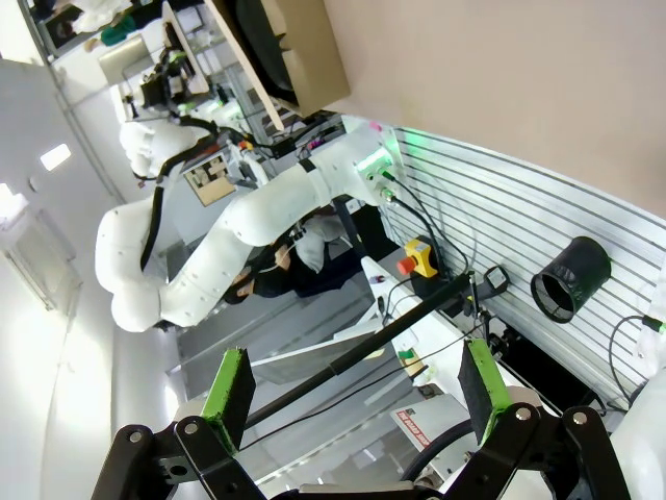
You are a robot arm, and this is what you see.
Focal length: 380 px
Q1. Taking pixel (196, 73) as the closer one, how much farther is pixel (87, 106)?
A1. 2.74 m

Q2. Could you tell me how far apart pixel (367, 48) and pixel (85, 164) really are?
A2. 5.54 m

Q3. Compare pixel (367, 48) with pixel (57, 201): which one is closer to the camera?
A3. pixel (367, 48)

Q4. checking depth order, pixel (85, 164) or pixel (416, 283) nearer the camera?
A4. pixel (416, 283)

